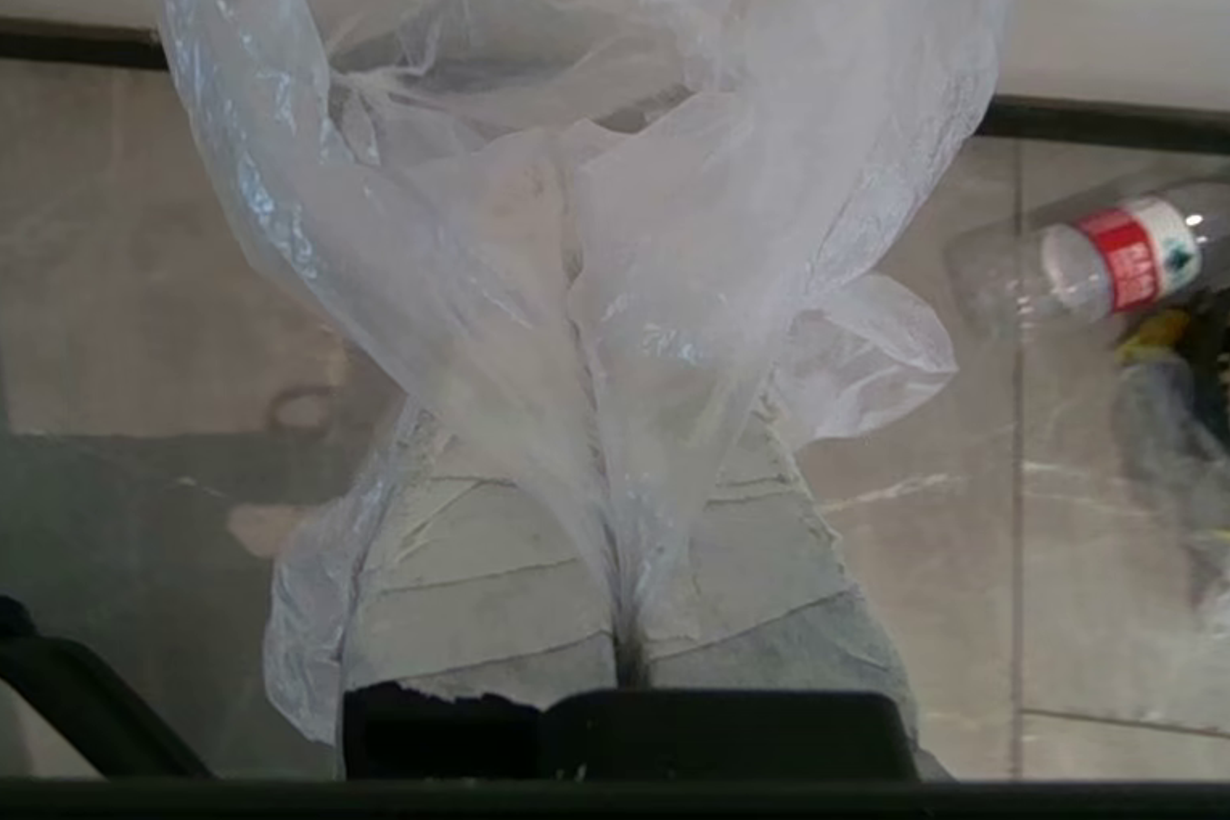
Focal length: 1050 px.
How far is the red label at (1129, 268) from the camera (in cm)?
62.1
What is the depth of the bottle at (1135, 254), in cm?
63.0
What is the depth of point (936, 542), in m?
0.634
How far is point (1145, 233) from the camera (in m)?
0.616
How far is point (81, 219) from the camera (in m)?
0.722
